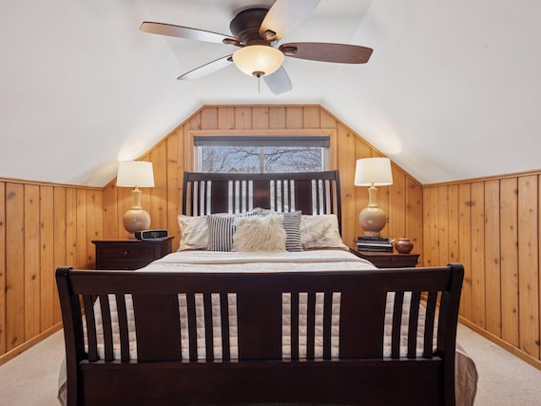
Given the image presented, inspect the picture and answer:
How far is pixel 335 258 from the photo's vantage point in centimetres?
229

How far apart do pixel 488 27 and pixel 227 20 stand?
1602 millimetres

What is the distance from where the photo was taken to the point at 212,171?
4.03 meters

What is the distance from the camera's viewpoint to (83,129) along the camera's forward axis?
2657 millimetres

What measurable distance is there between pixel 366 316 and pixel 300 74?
2.52 m

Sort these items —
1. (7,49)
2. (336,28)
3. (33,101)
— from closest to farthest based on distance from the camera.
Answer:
(7,49) → (33,101) → (336,28)

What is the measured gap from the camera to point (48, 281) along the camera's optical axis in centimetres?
289

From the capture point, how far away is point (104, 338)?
134 cm

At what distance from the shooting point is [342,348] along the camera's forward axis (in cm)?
137

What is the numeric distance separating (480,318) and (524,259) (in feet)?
2.60

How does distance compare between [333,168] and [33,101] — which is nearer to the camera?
[33,101]

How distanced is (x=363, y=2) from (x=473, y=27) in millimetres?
707

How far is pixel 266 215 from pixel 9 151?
2.08 m

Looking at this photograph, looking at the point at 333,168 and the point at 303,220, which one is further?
the point at 333,168

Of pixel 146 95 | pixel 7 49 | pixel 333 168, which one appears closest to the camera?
pixel 7 49

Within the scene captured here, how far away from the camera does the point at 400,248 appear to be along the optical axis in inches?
124

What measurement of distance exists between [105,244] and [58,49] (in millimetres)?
1932

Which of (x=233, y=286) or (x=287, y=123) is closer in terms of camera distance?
(x=233, y=286)

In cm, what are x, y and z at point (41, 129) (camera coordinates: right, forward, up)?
(-167, 226, 53)

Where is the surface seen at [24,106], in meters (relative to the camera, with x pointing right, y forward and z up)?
(-1.59, 2.00, 0.62)

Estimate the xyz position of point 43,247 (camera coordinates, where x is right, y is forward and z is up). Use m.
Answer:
(-2.07, 2.82, -0.41)

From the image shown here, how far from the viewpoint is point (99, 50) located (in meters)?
2.12

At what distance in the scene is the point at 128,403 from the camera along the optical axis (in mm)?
1314
